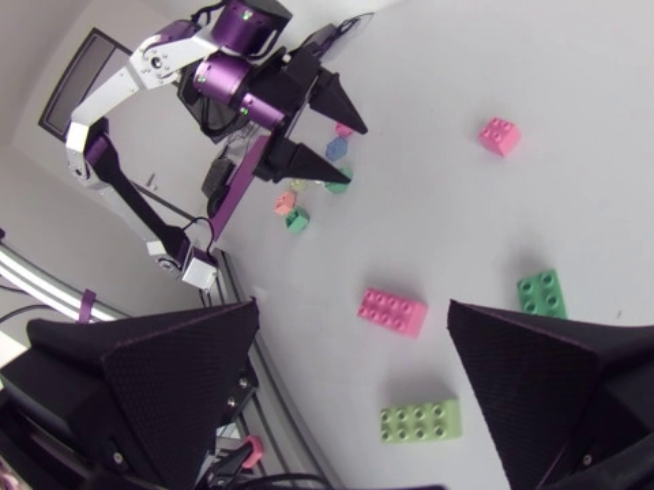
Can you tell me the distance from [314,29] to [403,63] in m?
0.963

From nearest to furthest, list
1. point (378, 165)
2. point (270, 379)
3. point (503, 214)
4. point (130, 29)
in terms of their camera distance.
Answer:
point (503, 214) → point (270, 379) → point (378, 165) → point (130, 29)

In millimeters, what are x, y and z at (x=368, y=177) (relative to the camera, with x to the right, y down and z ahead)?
(56, -92, 415)

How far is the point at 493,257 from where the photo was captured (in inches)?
9.04

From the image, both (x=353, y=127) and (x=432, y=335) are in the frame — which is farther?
(x=353, y=127)

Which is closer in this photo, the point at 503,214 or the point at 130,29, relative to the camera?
the point at 503,214

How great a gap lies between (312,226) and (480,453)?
0.378 m

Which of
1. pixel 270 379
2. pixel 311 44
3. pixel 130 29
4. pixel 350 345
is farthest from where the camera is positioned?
pixel 130 29

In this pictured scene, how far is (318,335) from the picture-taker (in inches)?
13.99

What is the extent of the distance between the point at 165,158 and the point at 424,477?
9.812 ft

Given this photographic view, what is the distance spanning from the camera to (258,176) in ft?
0.957

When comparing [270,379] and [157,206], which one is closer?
[270,379]

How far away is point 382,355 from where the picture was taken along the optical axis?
27.5cm

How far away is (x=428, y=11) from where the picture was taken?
1.772 feet

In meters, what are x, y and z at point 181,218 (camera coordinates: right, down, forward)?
(-1.435, -0.244, 2.820)

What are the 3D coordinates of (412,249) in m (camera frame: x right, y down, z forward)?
(0.085, 0.005, 0.304)

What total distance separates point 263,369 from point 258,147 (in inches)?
30.04

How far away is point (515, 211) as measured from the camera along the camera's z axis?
0.229m

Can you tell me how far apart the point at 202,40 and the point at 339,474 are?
426 mm

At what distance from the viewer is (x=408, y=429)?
199 millimetres

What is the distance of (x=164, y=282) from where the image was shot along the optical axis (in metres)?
2.532

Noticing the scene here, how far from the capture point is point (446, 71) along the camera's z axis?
0.387m

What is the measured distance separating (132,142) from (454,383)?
3.021 meters
